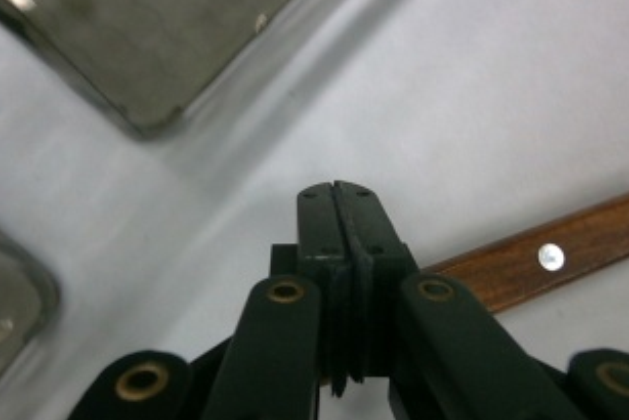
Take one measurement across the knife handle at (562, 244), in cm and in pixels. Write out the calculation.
Physical size ≈ 1.3 cm
Edges: (554, 222), (574, 278)
Size in the image = √((574 − 554)² + (278 − 222)²) = 59 px
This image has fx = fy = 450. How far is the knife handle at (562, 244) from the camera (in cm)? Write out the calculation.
Distance from the camera = focal length × physical size ÷ size in the image = 450 × 1.3 ÷ 59 = 9.9 cm
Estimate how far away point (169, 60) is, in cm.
9.8
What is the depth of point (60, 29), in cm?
7.1
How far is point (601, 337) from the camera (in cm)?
10.5
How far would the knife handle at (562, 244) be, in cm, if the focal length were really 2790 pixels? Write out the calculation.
Distance from the camera = focal length × physical size ÷ size in the image = 2790 × 1.3 ÷ 59 = 61.5 cm
